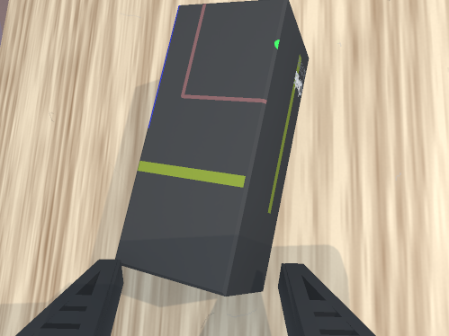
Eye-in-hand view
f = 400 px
Work out which of the spot at pixel (x=100, y=241) and the box seen at (x=218, y=147) is closer to the camera.
The box seen at (x=218, y=147)
dist the spot at pixel (x=235, y=155) to the spot at pixel (x=369, y=251)?
1.9 inches
Give me the range from the camera to the spot at pixel (x=235, y=155).
3.9 inches
